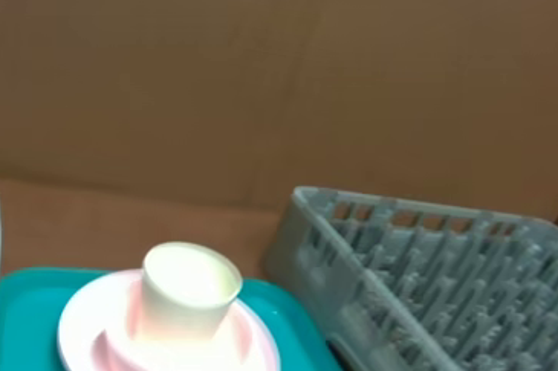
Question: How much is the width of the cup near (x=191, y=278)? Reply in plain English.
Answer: About 2.6 in.

